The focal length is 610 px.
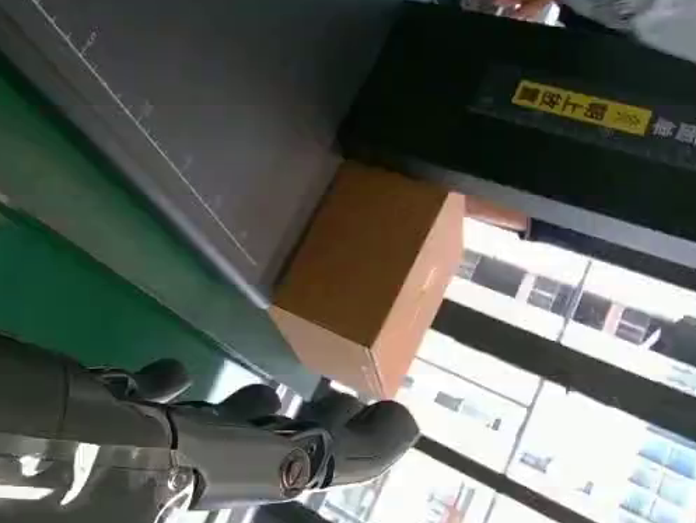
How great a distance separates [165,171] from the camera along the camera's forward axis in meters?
0.331

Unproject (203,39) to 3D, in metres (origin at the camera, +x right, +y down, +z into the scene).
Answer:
(-0.079, -0.121, 0.319)

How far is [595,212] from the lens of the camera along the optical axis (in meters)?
0.458

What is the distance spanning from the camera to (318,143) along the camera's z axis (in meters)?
0.492

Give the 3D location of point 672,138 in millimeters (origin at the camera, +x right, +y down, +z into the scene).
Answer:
(227, -88, 462)

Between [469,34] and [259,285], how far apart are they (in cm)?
27.5

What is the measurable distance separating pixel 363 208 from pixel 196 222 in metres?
0.202

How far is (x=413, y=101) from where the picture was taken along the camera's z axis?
51.5cm

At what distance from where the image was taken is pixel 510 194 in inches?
19.13

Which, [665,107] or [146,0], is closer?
[146,0]

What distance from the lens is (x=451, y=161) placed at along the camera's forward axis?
1.614 feet

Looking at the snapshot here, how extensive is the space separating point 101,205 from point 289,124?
6.22 inches

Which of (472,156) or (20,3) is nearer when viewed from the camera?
(20,3)

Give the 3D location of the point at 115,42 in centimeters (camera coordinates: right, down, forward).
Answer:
(-10.6, -10.0, 26.2)

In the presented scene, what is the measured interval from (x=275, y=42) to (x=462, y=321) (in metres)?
2.893

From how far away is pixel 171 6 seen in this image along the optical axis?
11.31 inches

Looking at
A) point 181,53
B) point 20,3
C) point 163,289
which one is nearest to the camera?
point 20,3

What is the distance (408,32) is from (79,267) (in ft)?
1.139

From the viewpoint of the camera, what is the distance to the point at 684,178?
0.452 m

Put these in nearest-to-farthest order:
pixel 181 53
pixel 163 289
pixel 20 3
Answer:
pixel 20 3
pixel 181 53
pixel 163 289

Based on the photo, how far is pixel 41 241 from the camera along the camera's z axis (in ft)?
1.064

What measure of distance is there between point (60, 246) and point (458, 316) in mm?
2953

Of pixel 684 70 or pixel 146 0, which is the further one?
pixel 684 70
